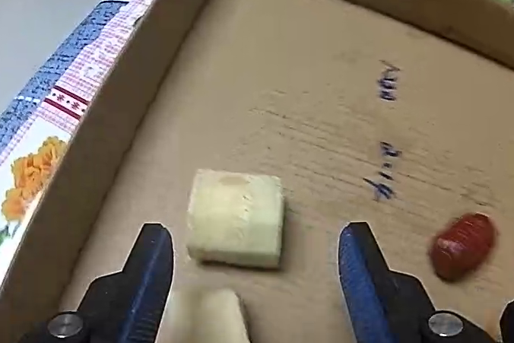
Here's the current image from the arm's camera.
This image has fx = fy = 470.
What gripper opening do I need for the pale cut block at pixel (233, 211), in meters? approximately 0.032 m
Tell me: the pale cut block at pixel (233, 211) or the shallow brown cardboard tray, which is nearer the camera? the pale cut block
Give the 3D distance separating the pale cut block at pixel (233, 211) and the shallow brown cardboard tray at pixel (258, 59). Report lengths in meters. approximately 0.088 m
